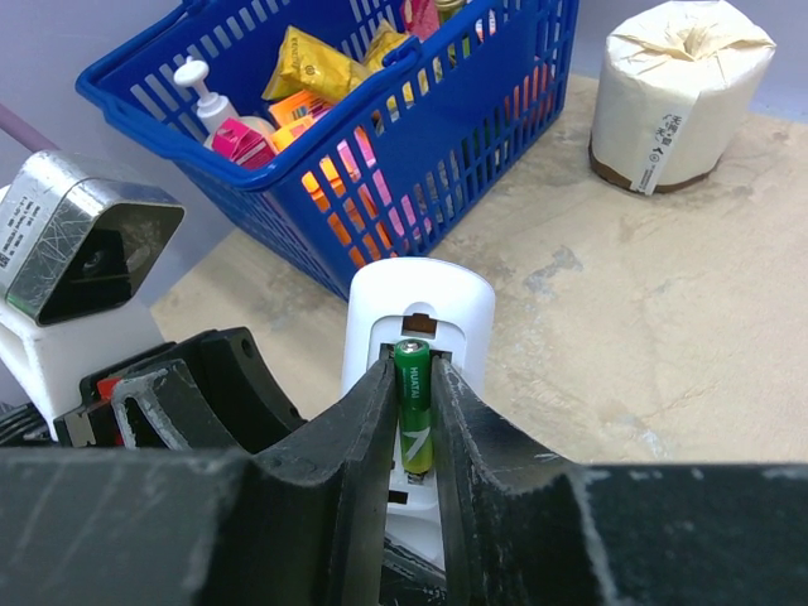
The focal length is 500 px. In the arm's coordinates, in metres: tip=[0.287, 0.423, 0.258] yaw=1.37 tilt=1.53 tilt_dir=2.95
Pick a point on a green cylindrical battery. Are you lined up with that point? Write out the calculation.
Green cylindrical battery: pixel (413, 423)
Going straight down, the gripper lands at: (409, 370)
Offset right in the image ~ 0.000 m
Offset up in the image ~ -0.013 m
Image right, in the arm's axes = (cos(yaw), sin(yaw)) = (cos(1.37), sin(1.37)) = (0.199, 0.980)
Image up, in the arm's axes = (-sin(yaw), cos(yaw)) = (-0.980, 0.199)
Move = offset right * image right + offset up * image up = 0.000 * (0.199, 0.980) + (-0.013) * (-0.980, 0.199) = (0.013, -0.003) m
New position = tip + move = (0.287, 0.423) + (0.013, -0.003) = (0.300, 0.420) m
Length of the move = sqrt(0.013**2 + (-0.003)**2) = 0.013 m
Lined up (within 0.02 m)? 0.013 < 0.02, so yes
